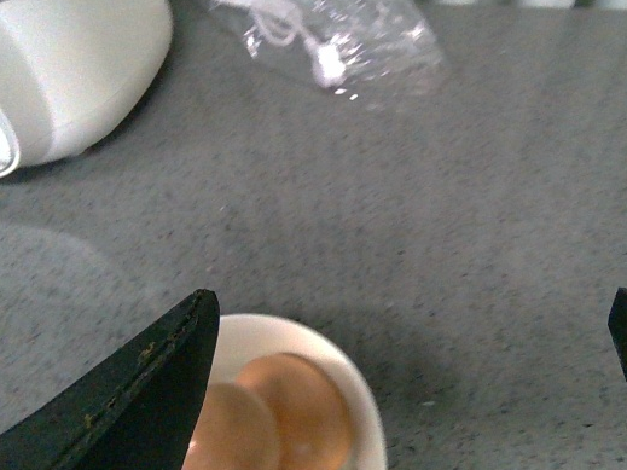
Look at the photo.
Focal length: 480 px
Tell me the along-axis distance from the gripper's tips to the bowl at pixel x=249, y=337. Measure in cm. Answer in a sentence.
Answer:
Looking down the gripper's axis, the fingertips are behind the bowl by 7.3cm.
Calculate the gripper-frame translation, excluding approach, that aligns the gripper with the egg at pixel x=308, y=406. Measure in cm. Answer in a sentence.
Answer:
Centering the claw on the egg at pixel x=308, y=406 means moving it 3.1cm left and 9.7cm down.
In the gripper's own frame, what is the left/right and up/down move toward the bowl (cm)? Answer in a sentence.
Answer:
The in-plane displacement between the gripper axis and the bowl amounts to 5.9cm left and 8.7cm down.
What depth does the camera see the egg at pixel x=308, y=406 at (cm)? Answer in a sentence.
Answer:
The picture puts the egg at pixel x=308, y=406 at a depth of 18.9cm.
